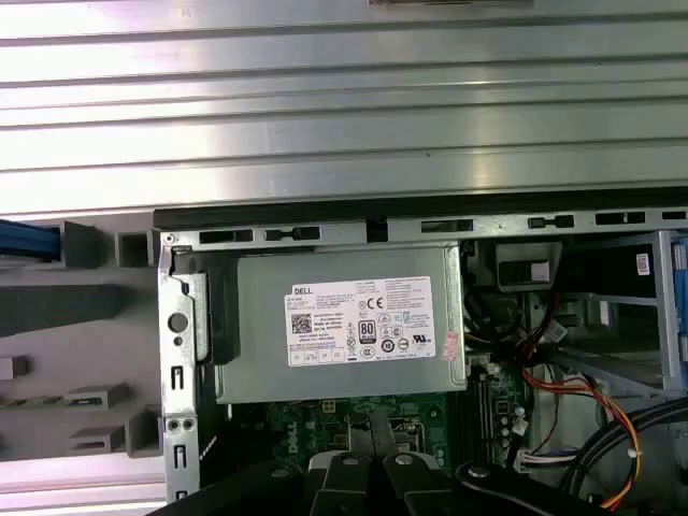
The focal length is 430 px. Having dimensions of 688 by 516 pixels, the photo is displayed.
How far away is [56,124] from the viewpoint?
0.382m

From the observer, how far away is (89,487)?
1.209 ft

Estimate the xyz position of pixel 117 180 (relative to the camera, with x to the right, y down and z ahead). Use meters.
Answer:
(-0.205, -0.075, 0.381)

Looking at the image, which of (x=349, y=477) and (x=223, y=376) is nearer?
(x=349, y=477)

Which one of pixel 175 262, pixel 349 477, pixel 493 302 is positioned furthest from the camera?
pixel 493 302

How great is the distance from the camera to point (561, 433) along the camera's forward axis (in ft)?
1.177

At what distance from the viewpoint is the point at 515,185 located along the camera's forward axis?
0.388 m

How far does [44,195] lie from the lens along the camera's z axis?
379 mm

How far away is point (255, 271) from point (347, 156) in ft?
0.654

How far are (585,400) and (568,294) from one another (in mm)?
109

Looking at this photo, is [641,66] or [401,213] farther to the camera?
[641,66]

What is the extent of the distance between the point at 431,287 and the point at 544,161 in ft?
0.787

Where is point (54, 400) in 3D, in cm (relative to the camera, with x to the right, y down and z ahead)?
(-24.8, 11.7, 36.0)

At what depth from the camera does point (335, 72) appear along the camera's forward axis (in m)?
0.389

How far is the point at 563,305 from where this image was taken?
1.212 ft

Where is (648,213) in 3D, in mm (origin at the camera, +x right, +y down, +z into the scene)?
(159, -26, 219)

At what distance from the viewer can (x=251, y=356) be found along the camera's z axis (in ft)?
0.725

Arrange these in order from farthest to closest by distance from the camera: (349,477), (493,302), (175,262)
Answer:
(493,302) > (175,262) > (349,477)

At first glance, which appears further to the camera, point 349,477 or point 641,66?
point 641,66

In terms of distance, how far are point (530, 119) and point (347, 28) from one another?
0.189 metres

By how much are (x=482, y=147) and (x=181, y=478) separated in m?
0.348

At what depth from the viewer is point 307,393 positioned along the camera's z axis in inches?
8.72

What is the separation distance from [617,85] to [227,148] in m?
0.367
